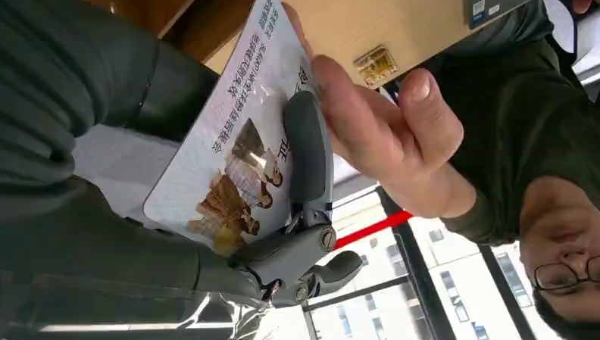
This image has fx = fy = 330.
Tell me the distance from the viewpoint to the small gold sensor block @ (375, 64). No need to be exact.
0.5 metres
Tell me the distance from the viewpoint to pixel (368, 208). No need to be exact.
3.6 metres
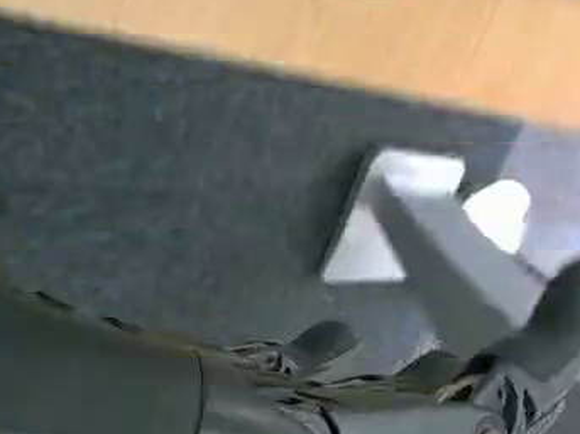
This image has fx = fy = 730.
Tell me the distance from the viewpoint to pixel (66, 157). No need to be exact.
1.1 metres
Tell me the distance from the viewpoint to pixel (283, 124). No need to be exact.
1.3 metres
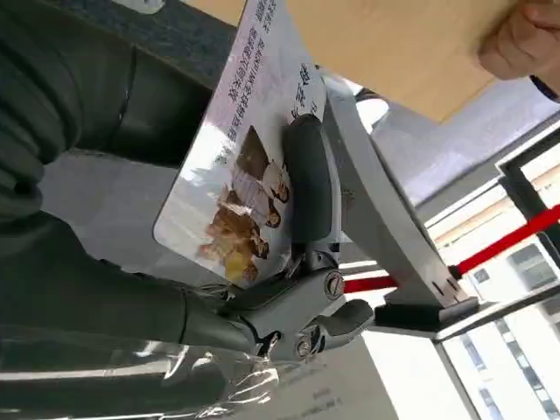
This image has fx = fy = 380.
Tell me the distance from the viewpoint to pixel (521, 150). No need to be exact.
2.9 metres
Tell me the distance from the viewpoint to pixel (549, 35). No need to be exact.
0.4 metres
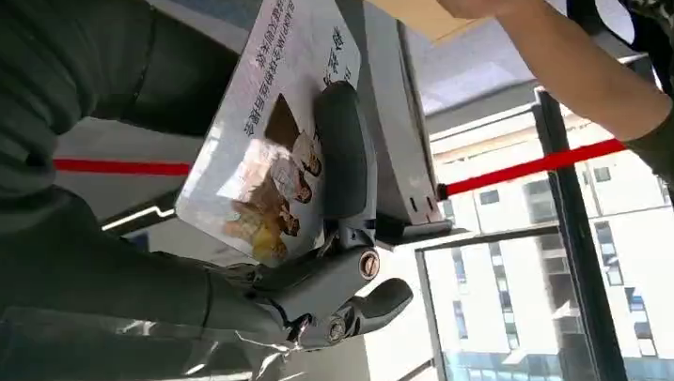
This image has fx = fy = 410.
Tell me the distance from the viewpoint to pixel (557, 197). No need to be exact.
2.9 metres
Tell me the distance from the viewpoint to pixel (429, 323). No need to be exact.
3.5 metres
